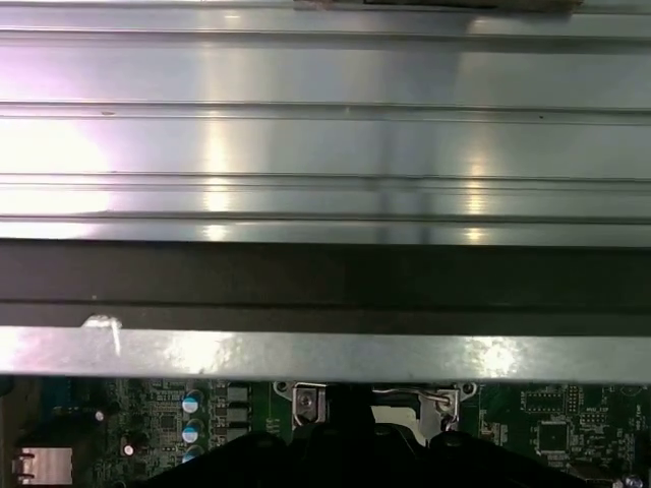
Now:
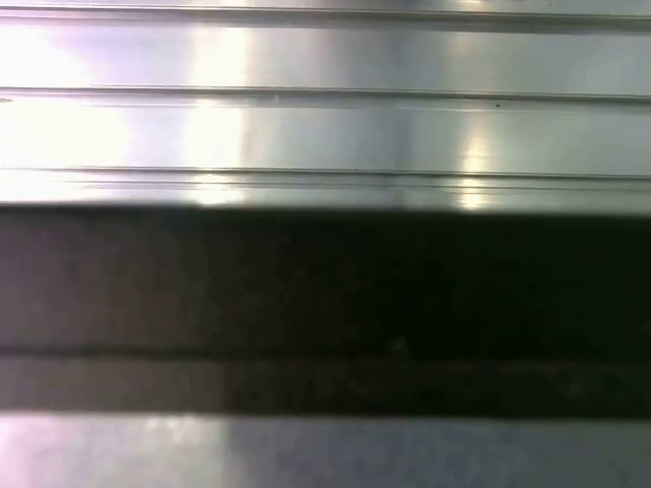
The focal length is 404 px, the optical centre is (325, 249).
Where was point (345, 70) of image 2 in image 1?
[410, 87]
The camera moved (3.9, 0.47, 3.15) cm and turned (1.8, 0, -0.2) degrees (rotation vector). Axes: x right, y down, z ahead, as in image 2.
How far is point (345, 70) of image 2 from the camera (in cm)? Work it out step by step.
Match in image 1: (410, 87)
Lens distortion: small
Corrected for the turn = (410, 87) rotated by (-1.8, 0, 0.2) degrees = (410, 102)
Shift in x = 410 − 345 = 65 px
Pixels from centre = 410 − 325 = 85 px
Depth = (focal length × move right − pixels from centre × move ahead) ÷ shift = (404 × 3.9 − 85 × 3.15) ÷ 65 = (1575.6 − 267.75) ÷ 65 = 1307.85 ÷ 65 = 20.1 cm
